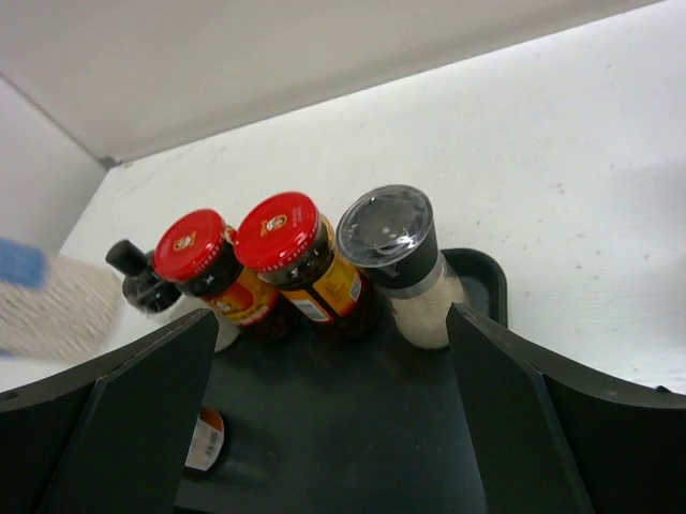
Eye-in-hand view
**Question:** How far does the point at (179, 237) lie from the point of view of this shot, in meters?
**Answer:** 0.334 meters

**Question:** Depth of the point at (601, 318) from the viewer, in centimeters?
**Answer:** 30.0 centimeters

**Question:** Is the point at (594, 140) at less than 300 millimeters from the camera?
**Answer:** nope

